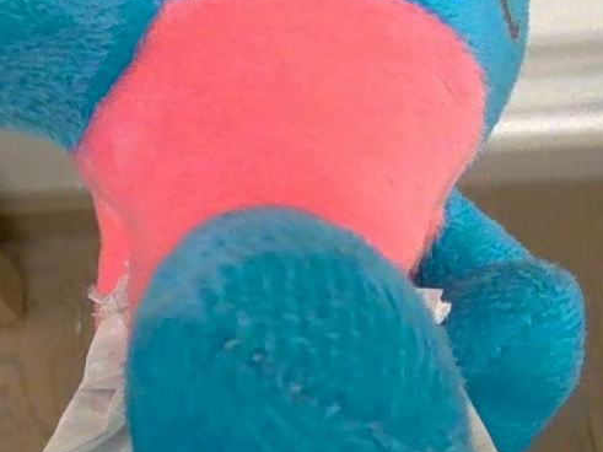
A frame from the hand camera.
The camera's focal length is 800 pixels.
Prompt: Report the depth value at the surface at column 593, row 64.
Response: 790 mm or so.

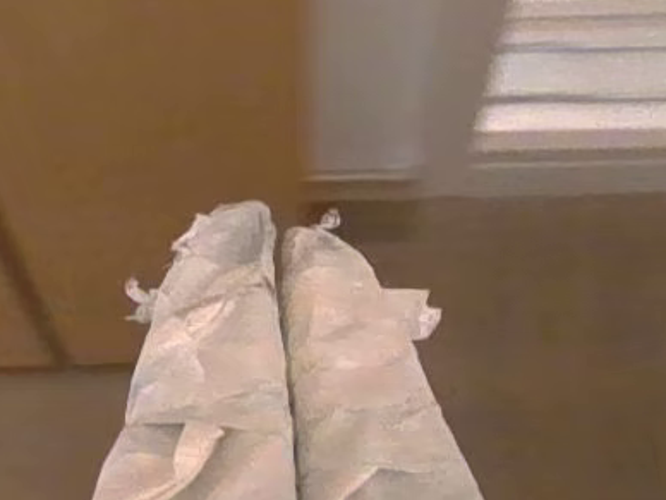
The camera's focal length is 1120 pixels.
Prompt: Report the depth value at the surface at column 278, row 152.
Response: 503 mm or so.

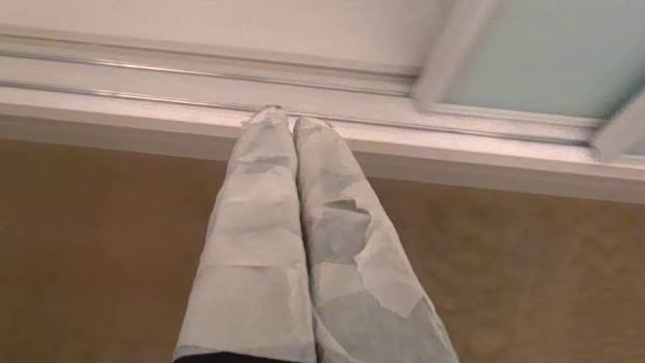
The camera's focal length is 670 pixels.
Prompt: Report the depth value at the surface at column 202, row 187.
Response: 757 mm or so.

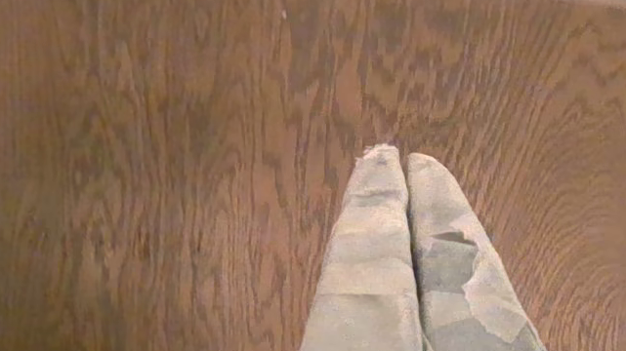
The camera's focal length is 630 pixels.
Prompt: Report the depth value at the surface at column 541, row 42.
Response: 562 mm or so.

